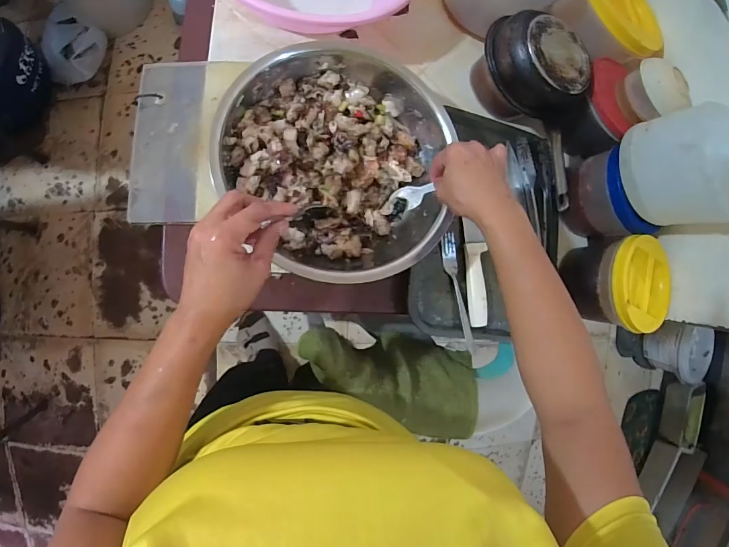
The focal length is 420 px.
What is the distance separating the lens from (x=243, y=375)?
111.0cm

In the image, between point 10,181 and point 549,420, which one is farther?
point 10,181

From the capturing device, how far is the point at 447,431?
0.480 m

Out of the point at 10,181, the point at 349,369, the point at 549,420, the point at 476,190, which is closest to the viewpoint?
the point at 549,420

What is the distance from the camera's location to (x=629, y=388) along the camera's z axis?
1687mm

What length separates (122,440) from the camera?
26.7cm

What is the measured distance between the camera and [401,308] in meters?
0.586

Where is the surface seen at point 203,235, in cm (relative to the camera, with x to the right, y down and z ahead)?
(-12.3, -3.1, 30.2)

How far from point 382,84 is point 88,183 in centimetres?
102.6

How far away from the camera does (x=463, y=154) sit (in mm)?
394

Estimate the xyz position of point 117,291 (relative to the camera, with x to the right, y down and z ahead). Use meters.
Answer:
(-0.759, 0.047, 1.117)

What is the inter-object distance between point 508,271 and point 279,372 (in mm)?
934

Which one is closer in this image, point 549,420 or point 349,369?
point 549,420

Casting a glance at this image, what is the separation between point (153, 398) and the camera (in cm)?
28.6

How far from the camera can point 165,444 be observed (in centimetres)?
28.2

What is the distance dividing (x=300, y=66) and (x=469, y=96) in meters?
0.281

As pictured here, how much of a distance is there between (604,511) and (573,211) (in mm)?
519

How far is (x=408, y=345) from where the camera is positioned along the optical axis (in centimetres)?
66.7

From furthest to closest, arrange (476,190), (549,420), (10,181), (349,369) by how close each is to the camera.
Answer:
(10,181) > (349,369) > (476,190) > (549,420)

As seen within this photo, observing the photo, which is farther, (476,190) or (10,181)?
(10,181)

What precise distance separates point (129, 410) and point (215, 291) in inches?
4.82

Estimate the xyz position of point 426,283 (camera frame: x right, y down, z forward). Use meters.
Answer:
(0.091, 0.014, 0.598)

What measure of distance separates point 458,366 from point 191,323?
0.436 m
